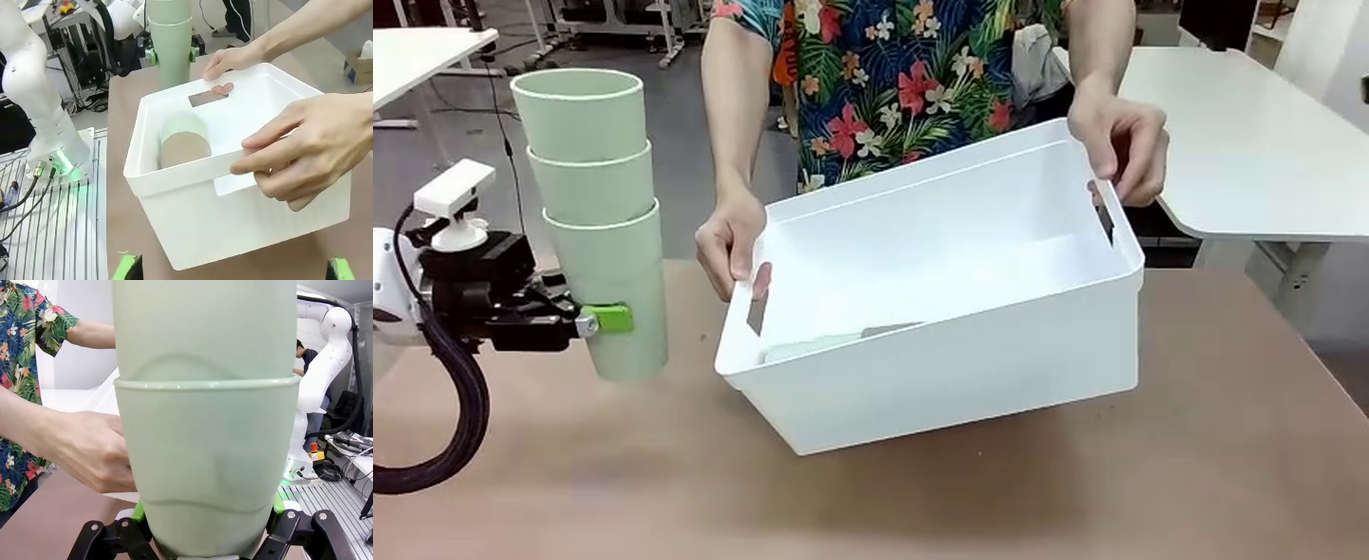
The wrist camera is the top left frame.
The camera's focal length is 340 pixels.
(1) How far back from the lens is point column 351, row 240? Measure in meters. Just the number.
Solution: 0.550
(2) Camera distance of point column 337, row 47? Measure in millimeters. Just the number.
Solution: 2824
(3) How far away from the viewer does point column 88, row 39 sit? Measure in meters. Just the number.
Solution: 2.642
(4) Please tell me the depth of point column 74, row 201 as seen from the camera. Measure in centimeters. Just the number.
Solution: 92.9
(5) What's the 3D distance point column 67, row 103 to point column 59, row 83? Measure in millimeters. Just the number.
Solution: 183
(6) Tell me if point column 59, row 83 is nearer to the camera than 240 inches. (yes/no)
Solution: yes
